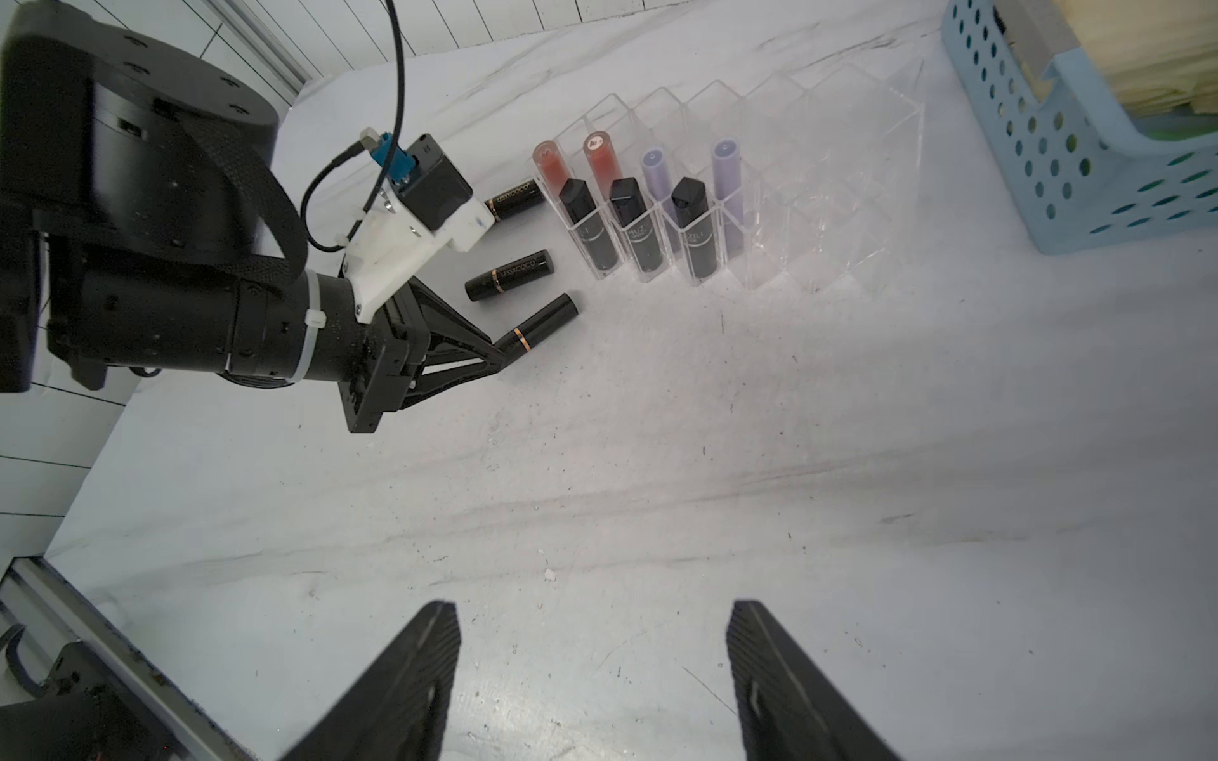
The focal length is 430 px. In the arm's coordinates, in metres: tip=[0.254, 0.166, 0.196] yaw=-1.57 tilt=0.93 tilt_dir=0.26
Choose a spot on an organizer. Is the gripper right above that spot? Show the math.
Organizer: pixel (1093, 210)
Where the gripper would land: (695, 601)
Offset right in the picture ≈ 0.216 m
Offset up in the picture ≈ 0.169 m
Picture right, in the arm's axes = (cos(yaw), sin(yaw)) = (cos(-1.57), sin(-1.57)) = (0.001, -1.000)
Picture up, in the arm's axes = (-sin(yaw), cos(yaw)) = (1.000, 0.001)
Move = offset right * picture right + offset up * picture up = 0.216 * (0.001, -1.000) + 0.169 * (1.000, 0.001) = (0.169, -0.216) m
Target = tip + move = (0.254, 0.166) + (0.169, -0.216) = (0.423, -0.050) m
Distance to move = sqrt(0.169^2 + (-0.216)^2) = 0.274 m
Lined up (within 0.02 m)? 0.274 >= 0.02, so no
